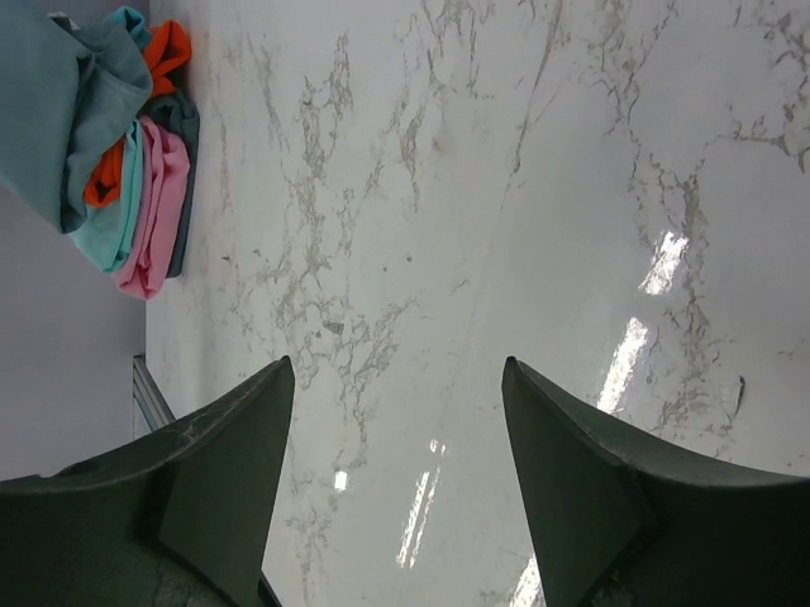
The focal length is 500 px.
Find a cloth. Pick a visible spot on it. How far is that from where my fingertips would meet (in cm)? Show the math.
Where the fingertips would meet: at (396, 374), depth ≈ 14.9 cm
Cloth: at (77, 85), depth ≈ 45.9 cm
Forward = object depth - fingertip depth = 45.9 - 14.9 = 31.0 cm
Right of the fingertips ≈ -30.3 cm
Down from the fingertips ≈ -22.7 cm
Total distance = √(forward² + right² + down²) = √(31.0² + (-30.3)² + (-22.7)²) = 48.9 cm
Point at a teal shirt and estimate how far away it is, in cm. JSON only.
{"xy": [105, 237], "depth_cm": 51.5}
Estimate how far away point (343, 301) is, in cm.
33.2
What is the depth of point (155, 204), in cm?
51.0
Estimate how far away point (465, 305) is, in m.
0.249
